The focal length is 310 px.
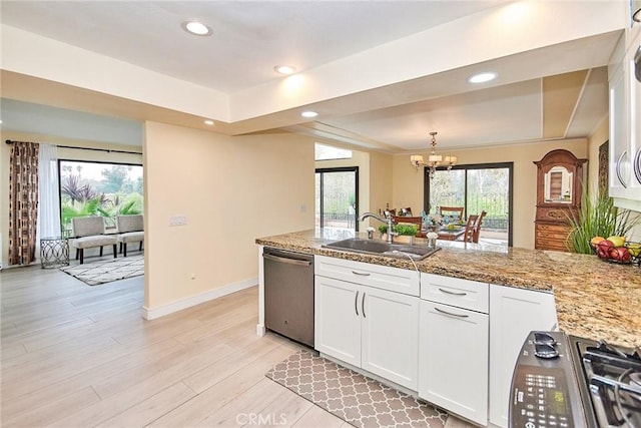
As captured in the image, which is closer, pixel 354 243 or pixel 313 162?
pixel 354 243

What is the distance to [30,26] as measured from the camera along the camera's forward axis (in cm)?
199

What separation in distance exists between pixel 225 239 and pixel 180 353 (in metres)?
1.78

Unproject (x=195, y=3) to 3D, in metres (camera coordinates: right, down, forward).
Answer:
(-0.71, -1.19, 1.74)

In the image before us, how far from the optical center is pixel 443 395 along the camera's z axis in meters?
1.90

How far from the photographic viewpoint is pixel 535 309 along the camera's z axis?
158cm

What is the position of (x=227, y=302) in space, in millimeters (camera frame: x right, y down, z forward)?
(-1196, 1137, 3949)

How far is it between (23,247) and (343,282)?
21.6 feet

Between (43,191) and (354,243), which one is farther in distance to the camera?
(43,191)

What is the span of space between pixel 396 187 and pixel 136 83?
6.43 metres

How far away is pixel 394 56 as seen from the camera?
7.11 ft

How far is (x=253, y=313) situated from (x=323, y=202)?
4861 millimetres

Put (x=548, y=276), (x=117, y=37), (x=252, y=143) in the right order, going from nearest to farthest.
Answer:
1. (x=548, y=276)
2. (x=117, y=37)
3. (x=252, y=143)

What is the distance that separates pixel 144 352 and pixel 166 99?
229cm

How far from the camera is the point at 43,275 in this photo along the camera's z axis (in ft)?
17.0

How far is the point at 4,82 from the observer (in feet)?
7.23

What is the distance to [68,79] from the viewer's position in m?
2.25

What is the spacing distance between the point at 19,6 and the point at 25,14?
0.30ft

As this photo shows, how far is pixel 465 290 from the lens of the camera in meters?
1.80

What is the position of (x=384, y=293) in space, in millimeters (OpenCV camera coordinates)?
(444, 553, 2139)

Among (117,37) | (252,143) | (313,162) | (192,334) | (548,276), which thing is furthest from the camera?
(313,162)

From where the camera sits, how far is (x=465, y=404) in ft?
5.98

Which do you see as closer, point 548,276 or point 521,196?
point 548,276
